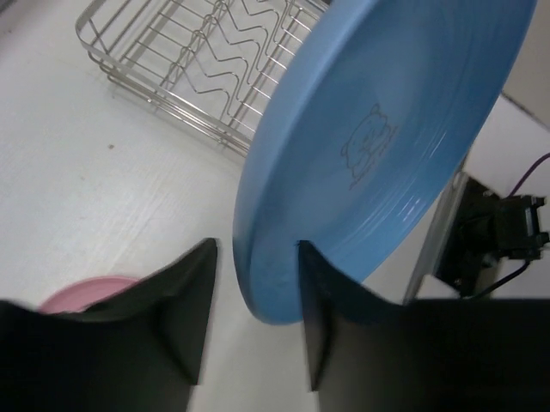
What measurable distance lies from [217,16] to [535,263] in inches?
27.10

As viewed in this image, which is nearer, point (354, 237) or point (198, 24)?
point (354, 237)

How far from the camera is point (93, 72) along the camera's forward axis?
18.21 inches

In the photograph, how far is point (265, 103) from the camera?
52.1cm

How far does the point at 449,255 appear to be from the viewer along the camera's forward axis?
54.8 cm

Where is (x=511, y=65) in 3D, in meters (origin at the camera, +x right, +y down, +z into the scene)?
(0.131, -0.077, 0.180)

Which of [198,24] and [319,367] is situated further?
[198,24]

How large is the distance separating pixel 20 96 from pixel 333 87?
470 millimetres

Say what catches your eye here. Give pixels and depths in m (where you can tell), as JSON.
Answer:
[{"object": "plate", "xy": [404, 146], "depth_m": 0.211}, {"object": "wire rack", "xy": [198, 60]}]

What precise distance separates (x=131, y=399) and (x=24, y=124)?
0.482 meters

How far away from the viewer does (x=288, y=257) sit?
18.0cm

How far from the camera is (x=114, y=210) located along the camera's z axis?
43.6 centimetres

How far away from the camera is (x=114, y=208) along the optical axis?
43.6cm

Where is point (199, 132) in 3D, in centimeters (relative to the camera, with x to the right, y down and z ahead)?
(-9.9, -11.0, 48.5)

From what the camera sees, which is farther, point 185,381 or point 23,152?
point 23,152

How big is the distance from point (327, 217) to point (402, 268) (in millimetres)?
384

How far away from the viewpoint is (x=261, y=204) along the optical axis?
100mm

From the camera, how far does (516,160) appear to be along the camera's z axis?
632 mm
